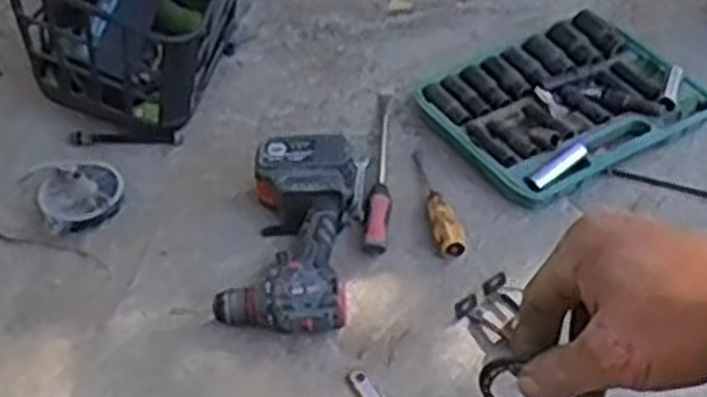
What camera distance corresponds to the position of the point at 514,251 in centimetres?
109.5

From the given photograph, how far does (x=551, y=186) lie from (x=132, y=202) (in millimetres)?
507

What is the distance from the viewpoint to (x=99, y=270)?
1.098m

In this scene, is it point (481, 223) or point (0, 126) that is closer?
point (481, 223)

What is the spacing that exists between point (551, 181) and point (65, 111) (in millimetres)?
638

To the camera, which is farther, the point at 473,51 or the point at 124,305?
the point at 473,51

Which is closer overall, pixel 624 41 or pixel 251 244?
pixel 251 244

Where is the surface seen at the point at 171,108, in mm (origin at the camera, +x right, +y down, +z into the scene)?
(-234, -115, 1245)

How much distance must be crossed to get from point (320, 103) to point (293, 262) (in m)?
0.330

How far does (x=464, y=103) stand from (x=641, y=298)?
870 millimetres

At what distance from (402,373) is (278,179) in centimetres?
27.2

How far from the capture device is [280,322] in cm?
100.2

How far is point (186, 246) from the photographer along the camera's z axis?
1.127 m

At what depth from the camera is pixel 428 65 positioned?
134.0 cm

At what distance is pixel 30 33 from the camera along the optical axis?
1207 mm

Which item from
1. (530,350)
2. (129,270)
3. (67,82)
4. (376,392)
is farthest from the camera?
(67,82)

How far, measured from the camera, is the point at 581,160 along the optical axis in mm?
1146

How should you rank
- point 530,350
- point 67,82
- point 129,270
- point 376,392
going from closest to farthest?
point 530,350 → point 376,392 → point 129,270 → point 67,82

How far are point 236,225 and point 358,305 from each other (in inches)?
7.73

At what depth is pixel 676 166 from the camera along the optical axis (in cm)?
120.3

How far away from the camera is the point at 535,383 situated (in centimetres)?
44.1

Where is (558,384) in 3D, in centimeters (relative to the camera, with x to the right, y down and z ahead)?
(9.1, 8.3, 42.4)

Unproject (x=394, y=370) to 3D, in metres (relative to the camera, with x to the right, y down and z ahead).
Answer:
(0.042, 0.179, 0.996)
